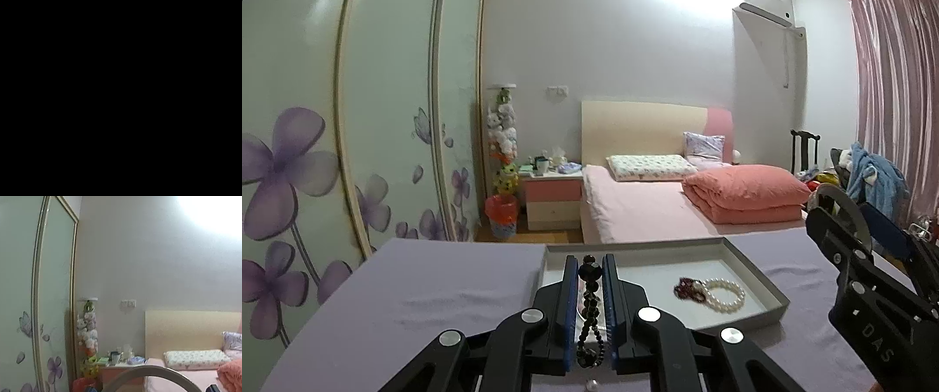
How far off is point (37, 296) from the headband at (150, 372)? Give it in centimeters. 160
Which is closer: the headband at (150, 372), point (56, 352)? headband at (150, 372)
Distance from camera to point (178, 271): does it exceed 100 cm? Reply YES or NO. YES.
